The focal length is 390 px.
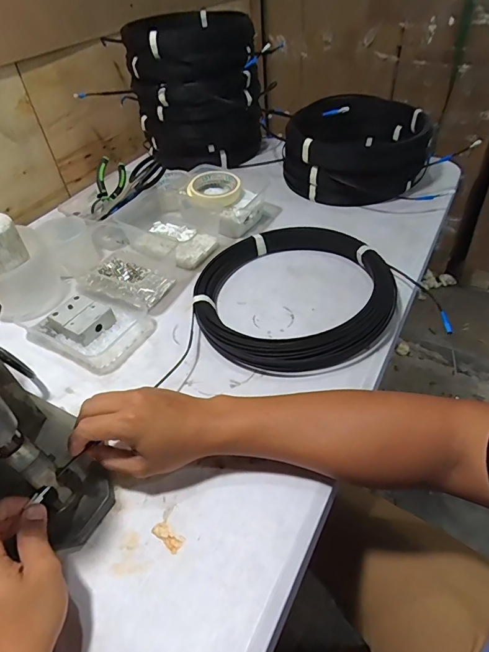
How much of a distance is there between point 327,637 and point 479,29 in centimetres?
162.9

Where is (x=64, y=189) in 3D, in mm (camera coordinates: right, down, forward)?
(-454, -345, 997)

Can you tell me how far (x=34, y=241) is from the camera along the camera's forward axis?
61.8cm

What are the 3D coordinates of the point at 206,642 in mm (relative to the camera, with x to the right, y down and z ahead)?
(-30, 250, 312)

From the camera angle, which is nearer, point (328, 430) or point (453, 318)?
point (328, 430)

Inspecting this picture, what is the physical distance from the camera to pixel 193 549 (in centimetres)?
36.5

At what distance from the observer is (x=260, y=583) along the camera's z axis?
338mm

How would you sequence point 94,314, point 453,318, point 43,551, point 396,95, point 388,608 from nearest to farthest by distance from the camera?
point 43,551 < point 388,608 < point 94,314 < point 396,95 < point 453,318

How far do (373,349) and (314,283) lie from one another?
0.159 metres

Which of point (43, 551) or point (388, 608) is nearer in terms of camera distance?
point (43, 551)

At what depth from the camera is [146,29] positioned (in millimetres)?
740

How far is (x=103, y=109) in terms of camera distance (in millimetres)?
1006

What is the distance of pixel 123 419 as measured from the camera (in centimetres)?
35.7

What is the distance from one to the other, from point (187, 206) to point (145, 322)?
0.275 meters

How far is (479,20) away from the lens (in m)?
1.098

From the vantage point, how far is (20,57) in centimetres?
80.5

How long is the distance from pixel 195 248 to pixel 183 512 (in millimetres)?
439

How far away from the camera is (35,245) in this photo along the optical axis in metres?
0.619

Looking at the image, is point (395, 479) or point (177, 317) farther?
point (177, 317)

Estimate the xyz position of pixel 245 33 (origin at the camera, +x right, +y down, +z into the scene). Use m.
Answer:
(0.002, -0.616, 0.829)

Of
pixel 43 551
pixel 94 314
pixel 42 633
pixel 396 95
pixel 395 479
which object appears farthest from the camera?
pixel 396 95

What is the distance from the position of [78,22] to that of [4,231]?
0.575 meters

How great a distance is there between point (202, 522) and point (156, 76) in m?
0.809
